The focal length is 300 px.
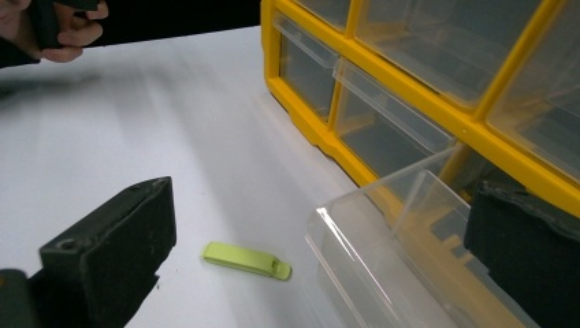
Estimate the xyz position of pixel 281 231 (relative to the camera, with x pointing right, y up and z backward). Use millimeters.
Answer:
(-7, -56, -248)

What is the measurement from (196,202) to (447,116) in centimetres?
20.8

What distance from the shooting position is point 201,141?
32.3 centimetres

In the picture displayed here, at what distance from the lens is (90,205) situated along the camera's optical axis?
256mm

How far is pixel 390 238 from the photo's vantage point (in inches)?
8.87

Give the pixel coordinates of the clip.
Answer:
(246, 261)

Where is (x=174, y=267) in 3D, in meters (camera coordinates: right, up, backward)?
(-0.086, -0.077, -0.221)

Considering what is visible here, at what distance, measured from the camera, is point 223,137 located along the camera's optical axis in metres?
0.330

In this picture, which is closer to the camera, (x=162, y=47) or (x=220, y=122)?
(x=220, y=122)

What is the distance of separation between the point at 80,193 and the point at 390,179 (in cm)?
26.5

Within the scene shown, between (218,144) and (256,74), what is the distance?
16.1 centimetres

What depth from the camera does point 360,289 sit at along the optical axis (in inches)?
4.75

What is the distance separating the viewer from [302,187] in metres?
0.283

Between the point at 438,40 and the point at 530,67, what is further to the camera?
the point at 438,40

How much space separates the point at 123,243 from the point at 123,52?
0.491 meters

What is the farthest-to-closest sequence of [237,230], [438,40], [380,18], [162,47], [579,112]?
[162,47], [237,230], [380,18], [438,40], [579,112]

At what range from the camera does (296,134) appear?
34.0cm

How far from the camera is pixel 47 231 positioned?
236mm
